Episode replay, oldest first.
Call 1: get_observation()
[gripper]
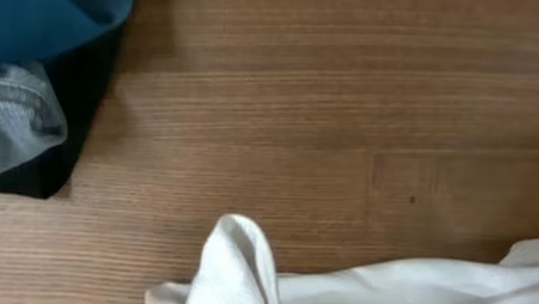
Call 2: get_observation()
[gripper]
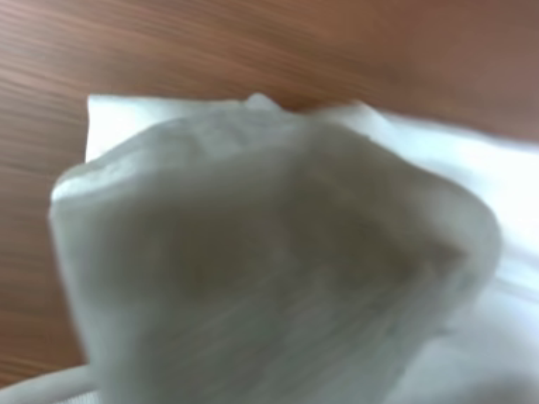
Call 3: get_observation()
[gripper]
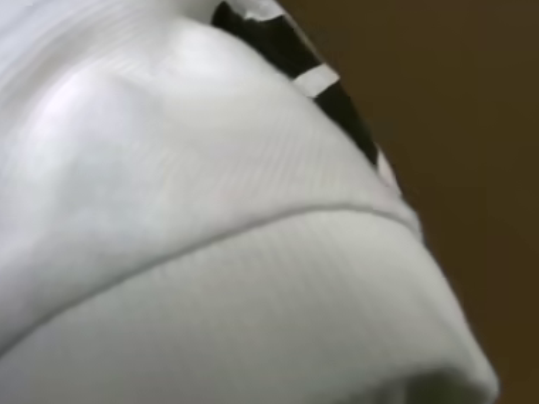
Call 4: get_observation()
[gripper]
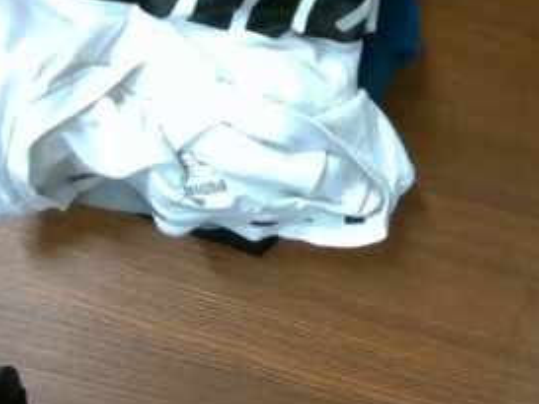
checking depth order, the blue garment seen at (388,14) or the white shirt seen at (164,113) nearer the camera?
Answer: Should be the white shirt.
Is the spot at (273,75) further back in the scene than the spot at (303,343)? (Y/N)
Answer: N
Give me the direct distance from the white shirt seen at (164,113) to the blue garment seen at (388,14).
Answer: Best guess: 0.14 meters.
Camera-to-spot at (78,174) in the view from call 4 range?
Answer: Maybe 0.33 meters.
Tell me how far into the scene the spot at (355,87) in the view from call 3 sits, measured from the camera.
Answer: That's 0.32 meters.
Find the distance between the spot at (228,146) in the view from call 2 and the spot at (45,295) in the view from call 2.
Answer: Around 0.11 meters.
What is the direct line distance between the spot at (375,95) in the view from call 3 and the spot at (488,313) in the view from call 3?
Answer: Somewhere around 0.18 meters.
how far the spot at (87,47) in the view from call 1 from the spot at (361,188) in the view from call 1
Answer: Close to 0.16 meters.
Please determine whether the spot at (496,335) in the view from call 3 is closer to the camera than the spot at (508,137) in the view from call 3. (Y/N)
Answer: N
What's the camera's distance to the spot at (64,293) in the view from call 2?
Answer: It's roughly 0.20 meters from the lens.
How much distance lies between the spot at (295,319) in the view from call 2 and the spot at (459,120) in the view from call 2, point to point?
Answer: approx 0.12 meters
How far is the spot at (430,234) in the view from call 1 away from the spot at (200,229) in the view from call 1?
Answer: approx 0.13 meters
